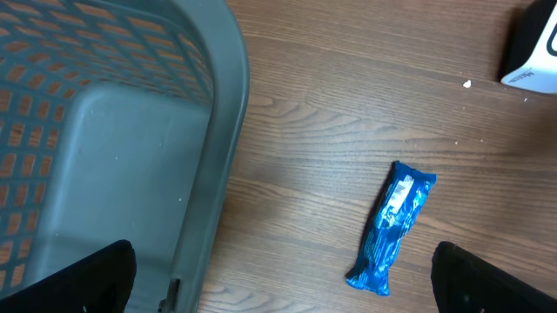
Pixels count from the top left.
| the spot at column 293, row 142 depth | 42 centimeters |
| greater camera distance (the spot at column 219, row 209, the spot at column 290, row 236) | the spot at column 290, row 236 |
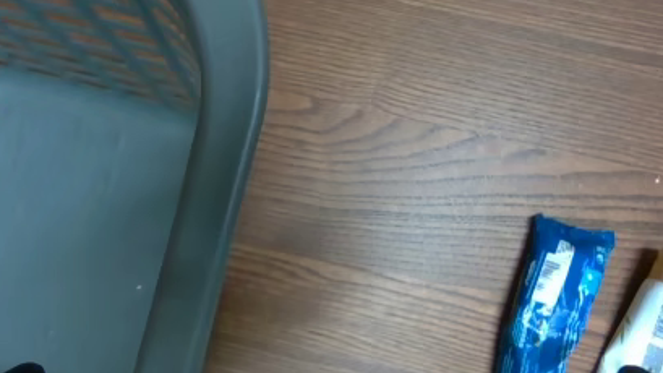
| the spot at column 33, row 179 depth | 39 centimeters |
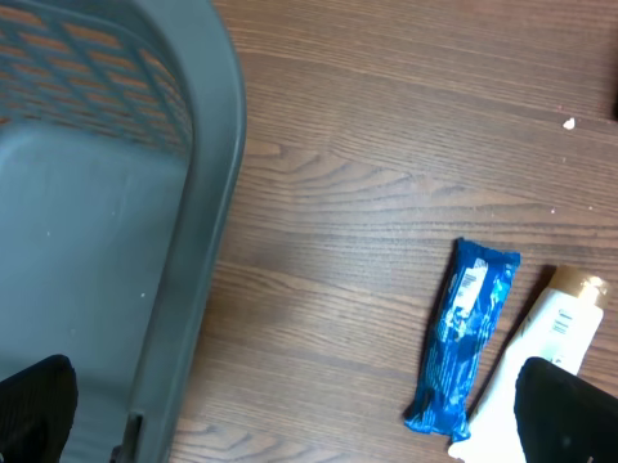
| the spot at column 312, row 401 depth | 41 centimeters |
